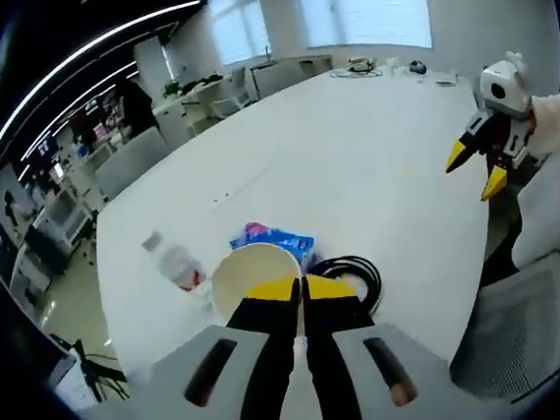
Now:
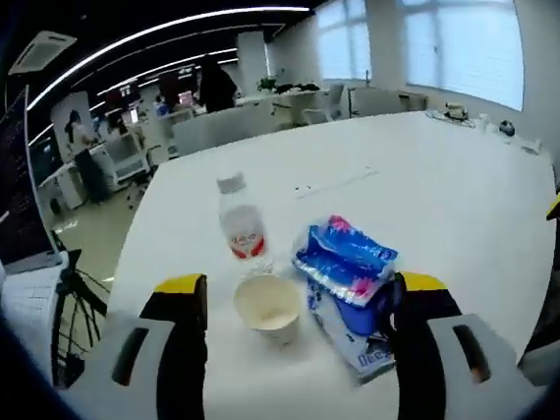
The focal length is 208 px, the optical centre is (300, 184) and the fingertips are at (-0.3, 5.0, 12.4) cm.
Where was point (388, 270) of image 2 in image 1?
[307, 262]
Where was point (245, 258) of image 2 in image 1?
[191, 289]
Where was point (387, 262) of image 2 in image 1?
[305, 252]
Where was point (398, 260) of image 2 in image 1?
[315, 247]
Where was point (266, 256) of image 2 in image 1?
[206, 281]
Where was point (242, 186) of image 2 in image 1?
[161, 238]
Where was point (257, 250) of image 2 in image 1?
[197, 280]
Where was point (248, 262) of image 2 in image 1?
[195, 290]
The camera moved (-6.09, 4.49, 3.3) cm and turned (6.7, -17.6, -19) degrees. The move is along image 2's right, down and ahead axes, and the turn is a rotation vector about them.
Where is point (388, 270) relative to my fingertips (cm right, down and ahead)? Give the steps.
In image 1: (307, 262)
Lens distortion: too large to triangulate
Depth by eye ≈ 24.1 cm
Right of the camera ≈ 11.7 cm
Down from the camera ≈ 11.3 cm
Offset = (right, down, depth) - fingertips = (11.7, 11.3, 24.1) - (-0.3, 5.0, 12.4) = (12.0, 6.3, 11.7) cm
Between the fingers? no
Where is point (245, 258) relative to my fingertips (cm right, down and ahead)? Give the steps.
In image 1: (191, 289)
Lens distortion: too large to triangulate
Depth by eye ≈ 25.8 cm
Right of the camera ≈ -7.4 cm
Down from the camera ≈ 9.8 cm
Offset = (right, down, depth) - fingertips = (-7.4, 9.8, 25.8) - (-0.3, 5.0, 12.4) = (-7.1, 4.8, 13.4) cm
Between the fingers? no
